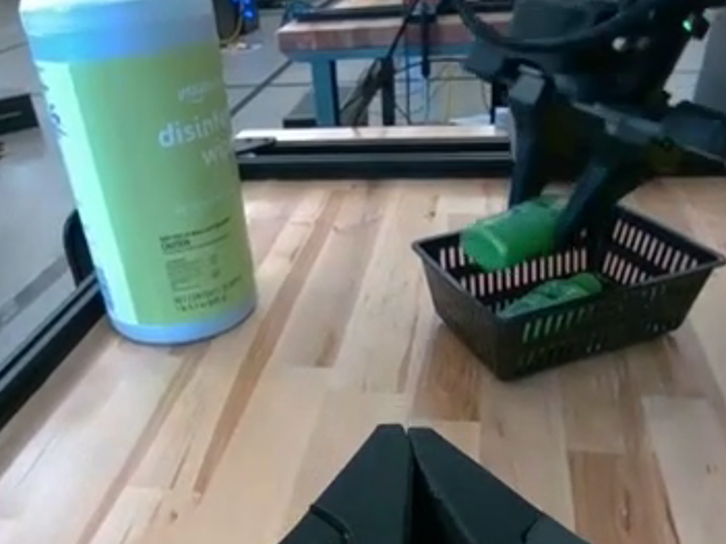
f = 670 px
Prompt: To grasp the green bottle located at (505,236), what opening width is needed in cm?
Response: Probably around 3.3 centimetres.

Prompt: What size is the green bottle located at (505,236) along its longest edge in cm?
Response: It comes to about 5.7 centimetres.

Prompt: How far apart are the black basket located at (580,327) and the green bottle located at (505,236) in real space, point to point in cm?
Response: Just about 7.0 centimetres.

